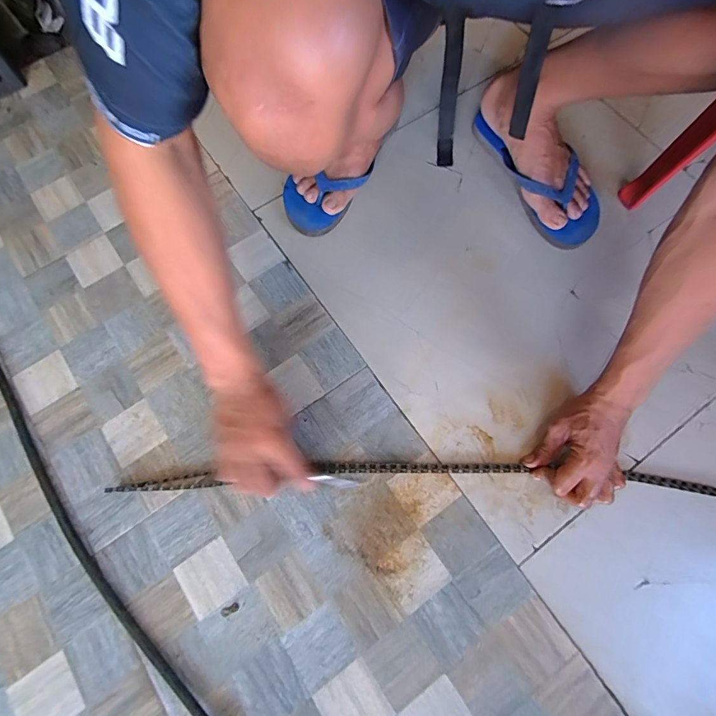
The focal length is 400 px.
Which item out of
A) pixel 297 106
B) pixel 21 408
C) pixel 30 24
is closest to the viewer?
pixel 297 106

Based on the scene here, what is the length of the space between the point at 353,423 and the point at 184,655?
315 millimetres

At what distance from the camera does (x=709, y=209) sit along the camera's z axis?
332 mm

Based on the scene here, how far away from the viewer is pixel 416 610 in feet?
1.471

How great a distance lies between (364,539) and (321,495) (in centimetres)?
7.2

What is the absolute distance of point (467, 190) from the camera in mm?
631

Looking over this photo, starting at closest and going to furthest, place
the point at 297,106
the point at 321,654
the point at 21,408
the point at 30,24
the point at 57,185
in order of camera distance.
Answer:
the point at 297,106 < the point at 321,654 < the point at 21,408 < the point at 57,185 < the point at 30,24

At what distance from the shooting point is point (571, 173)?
58.3 cm

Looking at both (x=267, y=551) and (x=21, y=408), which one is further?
(x=21, y=408)

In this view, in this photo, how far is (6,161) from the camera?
2.116 ft

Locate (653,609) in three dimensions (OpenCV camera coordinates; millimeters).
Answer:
(335, 286, 455)

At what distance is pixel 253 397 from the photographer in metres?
0.425

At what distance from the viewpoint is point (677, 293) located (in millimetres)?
371

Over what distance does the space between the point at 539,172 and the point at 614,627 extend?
57.8 cm

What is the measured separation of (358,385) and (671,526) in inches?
16.84

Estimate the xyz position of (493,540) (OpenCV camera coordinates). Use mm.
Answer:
(158, 214, 469)

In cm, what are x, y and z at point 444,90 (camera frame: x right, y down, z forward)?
(12.2, -37.6, 57.0)

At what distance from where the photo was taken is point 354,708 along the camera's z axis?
0.419 m

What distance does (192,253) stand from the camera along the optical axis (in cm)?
37.2

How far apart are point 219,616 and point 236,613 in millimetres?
19

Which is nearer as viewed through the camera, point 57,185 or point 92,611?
point 92,611

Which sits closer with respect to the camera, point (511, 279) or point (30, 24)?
point (511, 279)

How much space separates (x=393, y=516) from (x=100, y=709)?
0.370m
